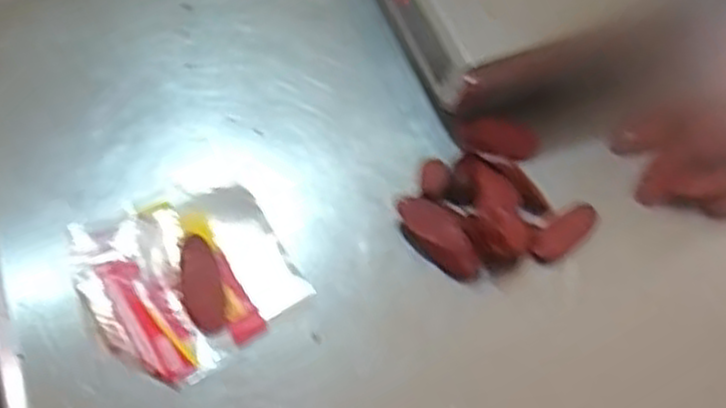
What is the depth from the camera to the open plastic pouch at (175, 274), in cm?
72.9
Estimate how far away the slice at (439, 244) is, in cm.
75.7
